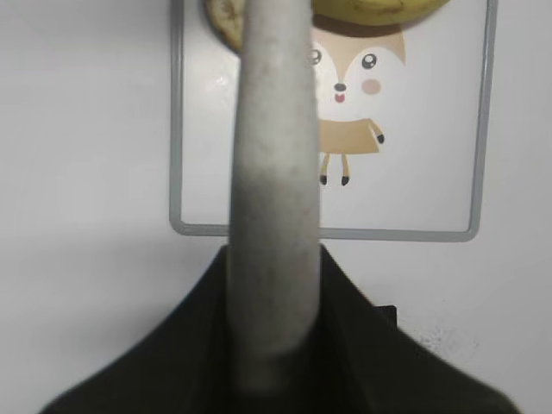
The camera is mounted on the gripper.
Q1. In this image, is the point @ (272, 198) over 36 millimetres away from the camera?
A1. Yes.

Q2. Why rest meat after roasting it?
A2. Resting lets the juices settle back through the meat, so less runs out when it is cut.

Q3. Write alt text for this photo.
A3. Wrist-camera view of a white board with a grey rim and a cartoon animal print, partly blocked by a blurry grey rod.

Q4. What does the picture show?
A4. A blurry grey cylindrical object extends over a white board with a cartoon animal printed on it, with something yellow at the top edge, all on a pale surface.

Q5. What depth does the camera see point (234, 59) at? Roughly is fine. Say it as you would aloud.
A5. Two hundred ninety-two millimetres.

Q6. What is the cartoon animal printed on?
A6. A white board with a grey rim

